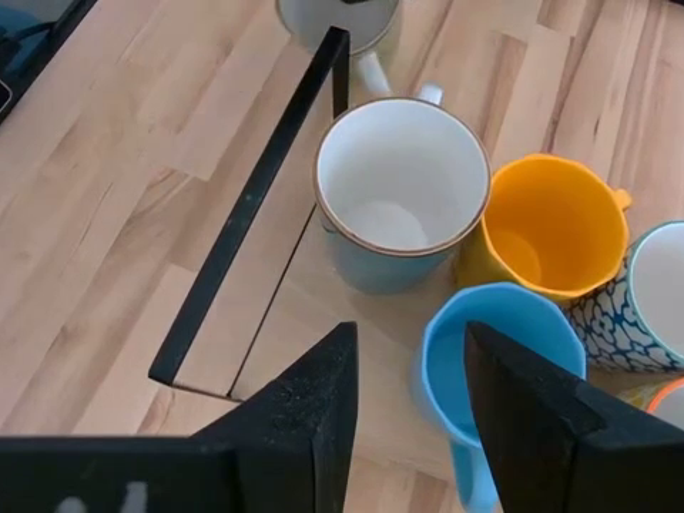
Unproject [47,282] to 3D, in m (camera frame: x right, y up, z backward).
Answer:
(-0.238, -0.021, -0.390)

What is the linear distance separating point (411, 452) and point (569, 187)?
20.8 centimetres

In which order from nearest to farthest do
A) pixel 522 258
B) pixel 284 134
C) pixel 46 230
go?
pixel 284 134
pixel 522 258
pixel 46 230

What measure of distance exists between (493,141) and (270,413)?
17.00 inches

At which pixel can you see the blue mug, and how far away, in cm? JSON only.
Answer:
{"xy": [529, 322], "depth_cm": 26.5}

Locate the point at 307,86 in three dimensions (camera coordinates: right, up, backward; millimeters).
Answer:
(-18, 89, -243)

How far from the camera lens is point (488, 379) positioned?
8.8cm

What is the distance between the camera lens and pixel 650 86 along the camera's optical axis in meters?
0.47

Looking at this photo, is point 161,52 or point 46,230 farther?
point 161,52

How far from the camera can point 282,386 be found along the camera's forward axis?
0.240ft

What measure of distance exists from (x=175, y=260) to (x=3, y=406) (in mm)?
162

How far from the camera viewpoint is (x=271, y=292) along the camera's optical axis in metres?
0.39

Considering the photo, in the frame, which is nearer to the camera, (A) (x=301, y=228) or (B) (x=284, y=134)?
(B) (x=284, y=134)

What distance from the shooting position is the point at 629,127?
0.45m

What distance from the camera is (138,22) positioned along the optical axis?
0.48 metres

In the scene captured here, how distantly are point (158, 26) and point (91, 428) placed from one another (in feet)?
1.25

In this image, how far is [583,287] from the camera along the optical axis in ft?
0.84

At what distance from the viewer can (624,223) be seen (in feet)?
0.85
